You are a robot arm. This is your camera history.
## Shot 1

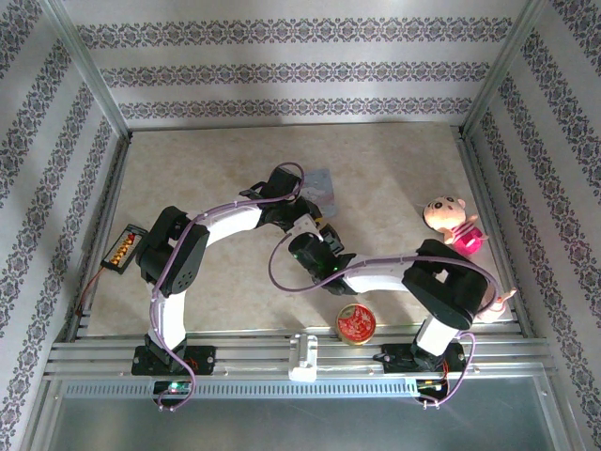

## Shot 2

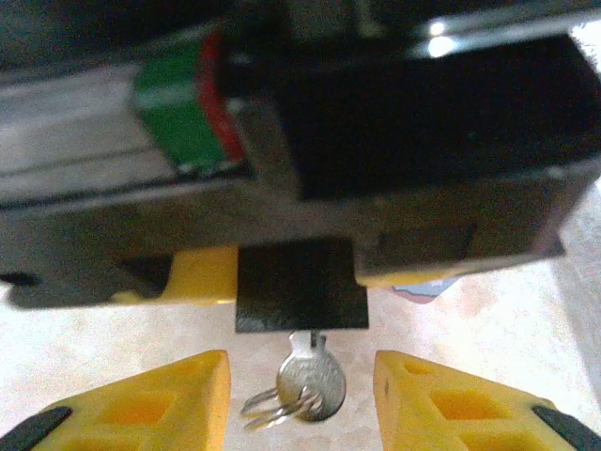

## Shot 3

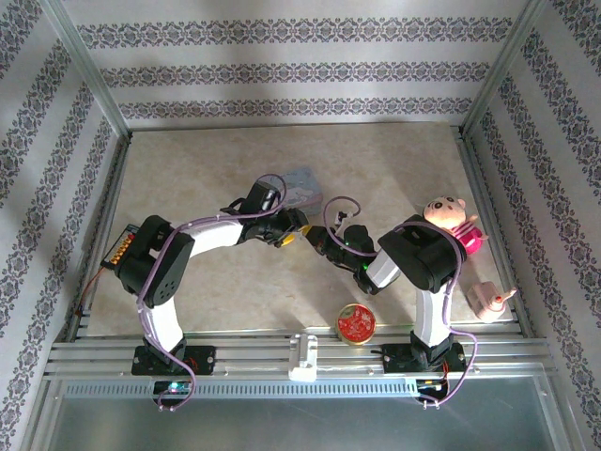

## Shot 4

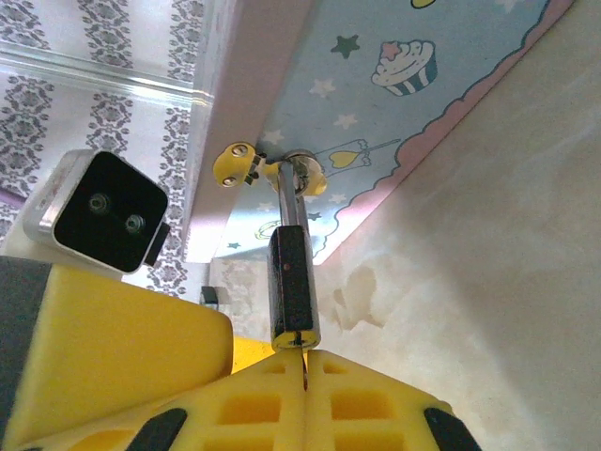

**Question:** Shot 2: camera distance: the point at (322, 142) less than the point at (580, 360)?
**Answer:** Yep.

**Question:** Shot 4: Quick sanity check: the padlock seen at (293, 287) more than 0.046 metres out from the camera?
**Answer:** Yep.

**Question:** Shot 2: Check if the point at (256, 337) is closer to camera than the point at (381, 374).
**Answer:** Nope.

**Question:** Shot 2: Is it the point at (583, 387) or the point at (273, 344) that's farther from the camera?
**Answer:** The point at (583, 387).

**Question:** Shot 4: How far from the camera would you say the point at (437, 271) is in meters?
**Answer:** 0.120 metres.

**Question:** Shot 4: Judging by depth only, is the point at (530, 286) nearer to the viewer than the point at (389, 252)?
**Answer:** Yep.

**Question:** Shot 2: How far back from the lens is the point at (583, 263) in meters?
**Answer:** 0.391 metres.

